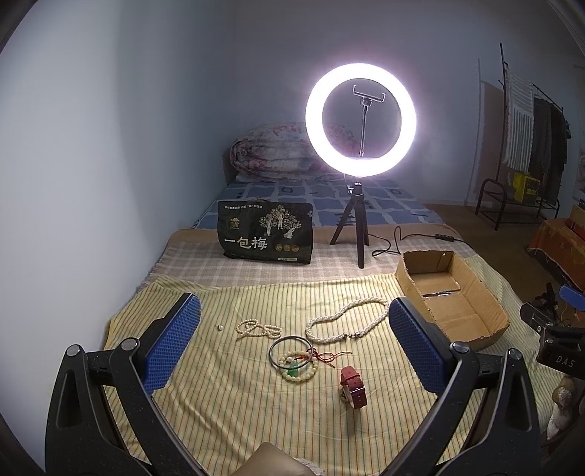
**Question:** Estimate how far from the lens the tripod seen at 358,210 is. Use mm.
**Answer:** The range from the camera to the tripod seen at 358,210 is 528 millimeters.

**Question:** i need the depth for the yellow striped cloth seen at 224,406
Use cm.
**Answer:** From the lens, the yellow striped cloth seen at 224,406 is about 24.6 centimeters away.

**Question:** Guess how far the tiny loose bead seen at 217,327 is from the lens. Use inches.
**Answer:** The depth of the tiny loose bead seen at 217,327 is 14.6 inches.

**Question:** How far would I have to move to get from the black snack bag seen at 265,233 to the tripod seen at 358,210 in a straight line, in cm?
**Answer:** The straight-line distance between the black snack bag seen at 265,233 and the tripod seen at 358,210 is 22.8 centimeters.

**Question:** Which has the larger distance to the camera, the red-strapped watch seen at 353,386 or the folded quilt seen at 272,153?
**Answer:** Of the pair the red-strapped watch seen at 353,386 and the folded quilt seen at 272,153, the one farther out is the folded quilt.

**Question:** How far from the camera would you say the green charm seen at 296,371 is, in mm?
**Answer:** The green charm seen at 296,371 appears at a camera distance of 305 millimeters.

